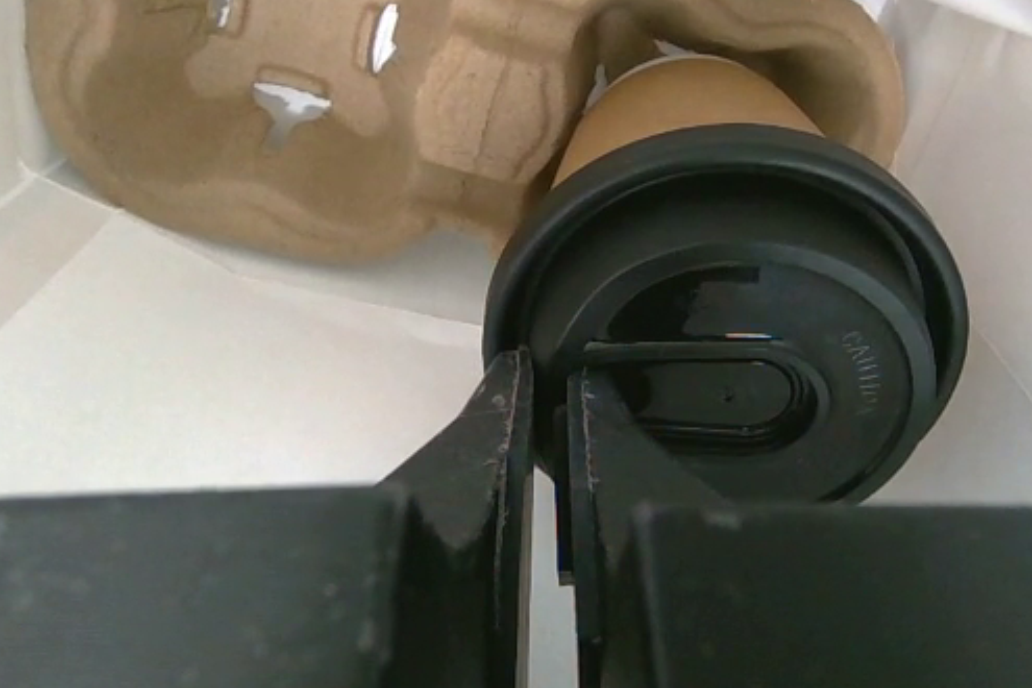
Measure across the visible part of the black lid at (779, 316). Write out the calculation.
Physical size ≈ 8.5 cm
Edges: (497, 271), (964, 346)
Size in the image = √((964 - 497)² + (346 - 271)²) = 473 px
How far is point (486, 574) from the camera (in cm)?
6.8
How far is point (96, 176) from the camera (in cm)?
19.8
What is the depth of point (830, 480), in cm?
15.2
